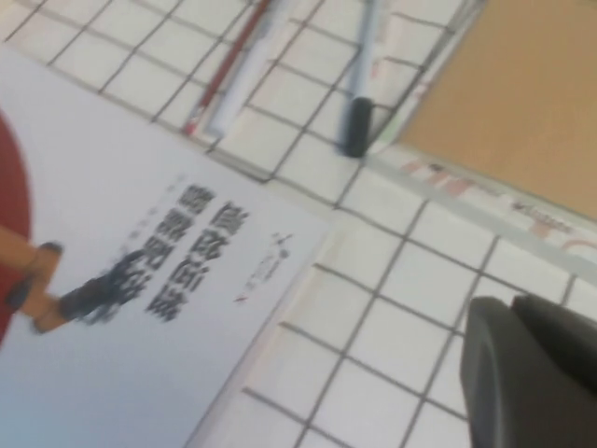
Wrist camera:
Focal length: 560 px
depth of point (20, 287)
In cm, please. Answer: 33.3 centimetres
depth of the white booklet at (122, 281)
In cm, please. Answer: 33.2 centimetres
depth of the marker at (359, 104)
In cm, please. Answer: 37.5 centimetres
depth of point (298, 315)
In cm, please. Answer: 32.4 centimetres
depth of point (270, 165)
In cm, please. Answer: 37.0 centimetres
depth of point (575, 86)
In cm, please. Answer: 35.6 centimetres
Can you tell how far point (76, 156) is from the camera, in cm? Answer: 37.1 centimetres
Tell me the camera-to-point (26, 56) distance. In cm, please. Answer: 41.4 centimetres
